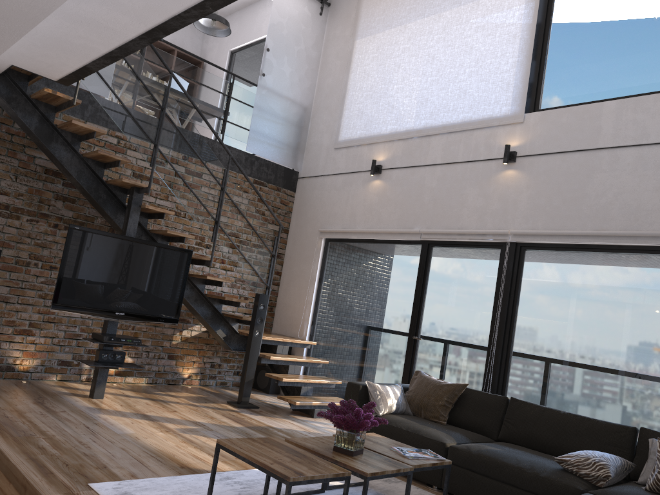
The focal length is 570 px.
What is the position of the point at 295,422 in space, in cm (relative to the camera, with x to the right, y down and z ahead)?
(-34, 165, 567)

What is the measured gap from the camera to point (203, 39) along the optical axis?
1064 cm

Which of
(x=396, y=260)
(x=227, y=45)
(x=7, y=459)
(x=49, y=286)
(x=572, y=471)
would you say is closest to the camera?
(x=7, y=459)

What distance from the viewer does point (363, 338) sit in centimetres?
653

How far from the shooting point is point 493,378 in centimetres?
525

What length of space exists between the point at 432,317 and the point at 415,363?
1.69 feet

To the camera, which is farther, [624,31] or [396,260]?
[396,260]

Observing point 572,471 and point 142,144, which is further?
point 142,144

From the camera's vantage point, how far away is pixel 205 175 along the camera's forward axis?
5759 millimetres

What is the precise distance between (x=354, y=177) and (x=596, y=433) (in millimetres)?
4044

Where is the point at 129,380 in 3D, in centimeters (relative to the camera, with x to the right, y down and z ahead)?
(-221, 137, 630)

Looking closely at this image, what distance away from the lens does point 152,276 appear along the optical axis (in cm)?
543

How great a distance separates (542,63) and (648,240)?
2.06 metres

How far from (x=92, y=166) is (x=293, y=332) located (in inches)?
125

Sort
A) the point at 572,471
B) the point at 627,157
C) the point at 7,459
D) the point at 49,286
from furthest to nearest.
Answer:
the point at 49,286
the point at 627,157
the point at 572,471
the point at 7,459

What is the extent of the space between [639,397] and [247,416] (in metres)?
3.42

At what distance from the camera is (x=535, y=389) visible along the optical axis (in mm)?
5000

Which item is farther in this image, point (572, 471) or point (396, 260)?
point (396, 260)

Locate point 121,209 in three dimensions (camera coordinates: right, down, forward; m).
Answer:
(-2.08, -0.46, 5.69)

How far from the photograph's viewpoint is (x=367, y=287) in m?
6.63

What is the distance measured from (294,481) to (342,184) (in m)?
4.93

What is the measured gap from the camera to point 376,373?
630 centimetres

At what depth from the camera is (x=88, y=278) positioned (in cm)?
502
